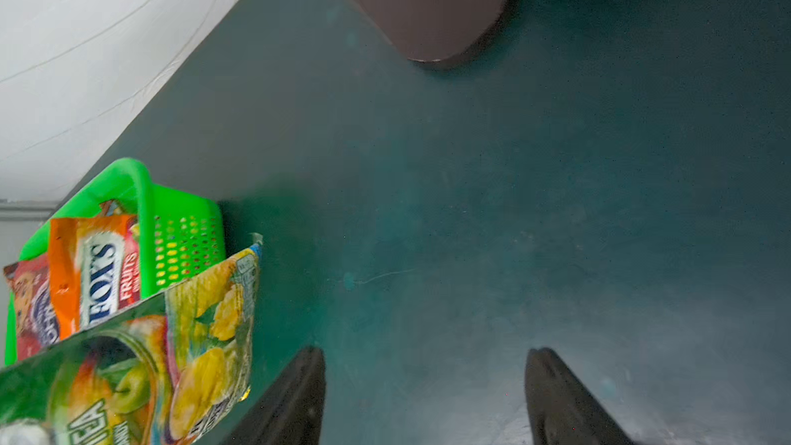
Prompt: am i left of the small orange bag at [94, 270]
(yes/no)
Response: no

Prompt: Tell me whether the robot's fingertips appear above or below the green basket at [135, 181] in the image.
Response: The robot's fingertips appear below the green basket at [135, 181] in the image.

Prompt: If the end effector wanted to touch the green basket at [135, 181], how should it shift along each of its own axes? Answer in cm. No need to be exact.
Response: Shift 27 cm to the left, 6 cm down and 23 cm forward.

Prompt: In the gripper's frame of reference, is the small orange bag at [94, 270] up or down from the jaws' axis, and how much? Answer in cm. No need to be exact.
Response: It's 15 cm down in the gripper's frame.

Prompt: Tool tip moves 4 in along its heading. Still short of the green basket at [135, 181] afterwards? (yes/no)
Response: yes

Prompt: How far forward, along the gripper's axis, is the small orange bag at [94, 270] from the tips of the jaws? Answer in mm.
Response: It's 209 mm.

